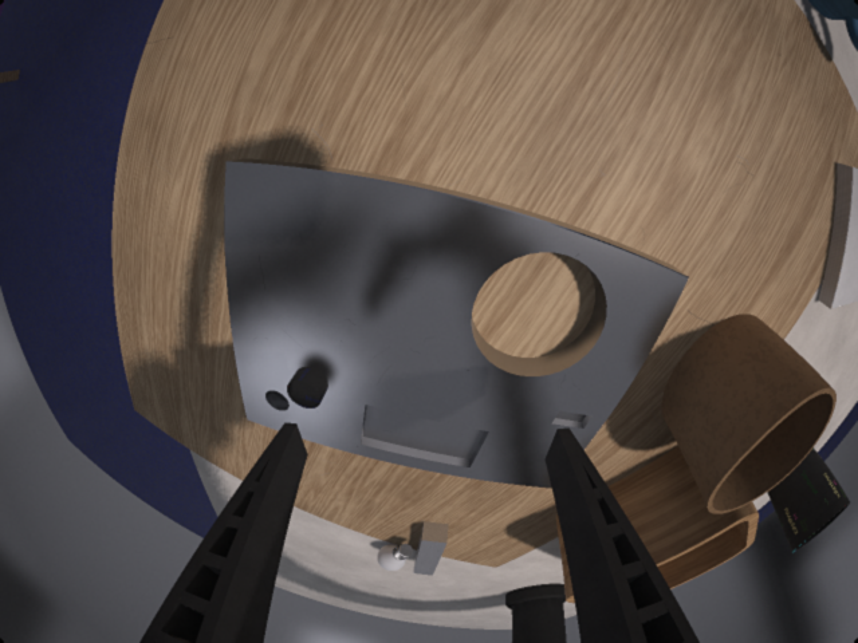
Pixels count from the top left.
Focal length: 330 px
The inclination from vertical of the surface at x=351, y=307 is 90°.
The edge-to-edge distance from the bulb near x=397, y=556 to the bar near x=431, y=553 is 0.4 cm.
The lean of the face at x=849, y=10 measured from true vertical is 3°.
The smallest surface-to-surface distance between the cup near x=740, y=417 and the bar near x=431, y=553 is 17.9 cm.
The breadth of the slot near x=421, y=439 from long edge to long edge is 3.2 cm.
